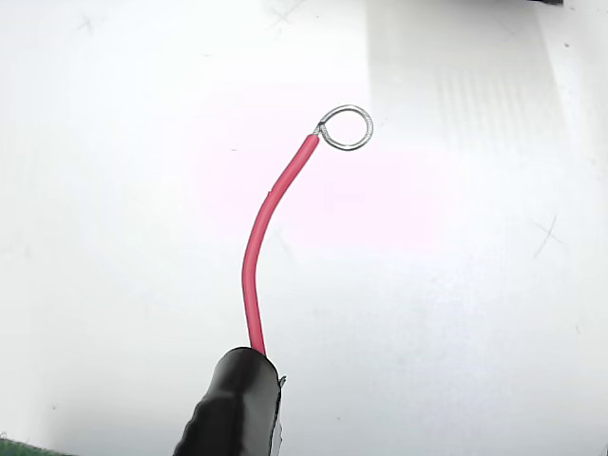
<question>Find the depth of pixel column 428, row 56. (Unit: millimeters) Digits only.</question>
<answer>292</answer>
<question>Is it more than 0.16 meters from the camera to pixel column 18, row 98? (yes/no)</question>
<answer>Yes</answer>
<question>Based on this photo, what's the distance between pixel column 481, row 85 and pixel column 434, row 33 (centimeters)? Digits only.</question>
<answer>3.6</answer>
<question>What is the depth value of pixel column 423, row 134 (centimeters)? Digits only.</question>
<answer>27.7</answer>
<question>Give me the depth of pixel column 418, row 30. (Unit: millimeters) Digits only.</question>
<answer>298</answer>
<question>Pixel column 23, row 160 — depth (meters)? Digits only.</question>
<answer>0.279</answer>
